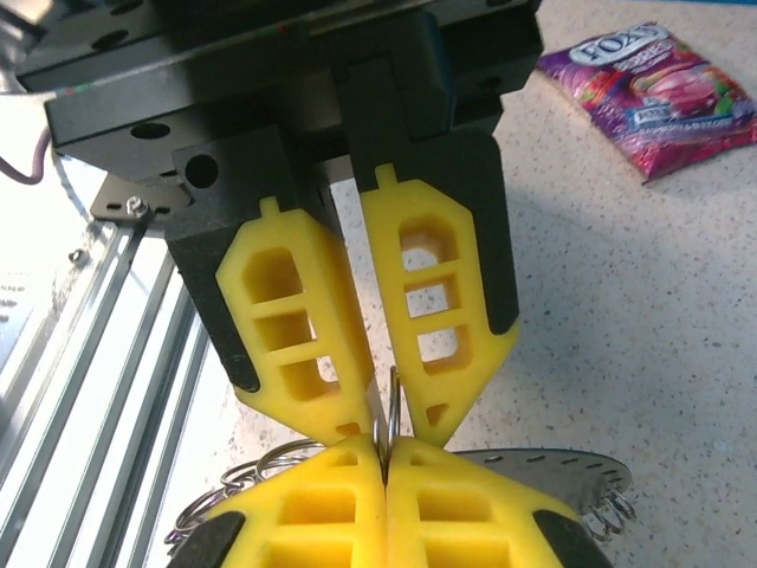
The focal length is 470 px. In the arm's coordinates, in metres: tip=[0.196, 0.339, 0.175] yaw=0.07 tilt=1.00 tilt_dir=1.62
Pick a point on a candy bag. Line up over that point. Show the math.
Candy bag: at (658, 99)
Spot straight below the gripper: (372, 522)
Error right in the image: about 0.218 m
Error up in the image: about 0.289 m
Image right, in the arm's axes = (cos(yaw), sin(yaw)) = (cos(0.07), sin(0.07)) = (0.998, 0.070)
Image up, in the arm's axes = (-sin(yaw), cos(yaw)) = (-0.070, 0.998)
Move = error right * image right + error up * image up = 0.218 * (0.998, 0.070) + 0.289 * (-0.070, 0.998) = (0.197, 0.304) m
Target = tip + move = (0.196, 0.339) + (0.197, 0.304) = (0.393, 0.643) m
Distance to move = sqrt(0.197^2 + 0.304^2) = 0.362 m
Already lined up (within 0.02 m)? 0.362 >= 0.02, so no
